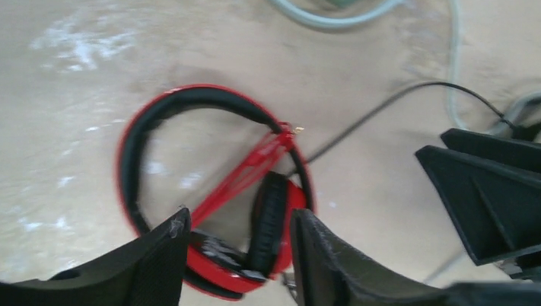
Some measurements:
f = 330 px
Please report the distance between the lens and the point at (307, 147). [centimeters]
It's about 34.4 centimeters away.

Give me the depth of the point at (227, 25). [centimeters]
It's 30.7 centimeters away.

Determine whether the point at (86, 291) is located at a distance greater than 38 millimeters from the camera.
Yep.

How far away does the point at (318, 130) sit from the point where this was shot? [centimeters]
The depth is 34.6 centimeters.

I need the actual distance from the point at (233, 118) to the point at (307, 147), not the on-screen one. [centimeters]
Best guess: 8.4 centimeters.

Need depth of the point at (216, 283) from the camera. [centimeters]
Around 26.0 centimeters.

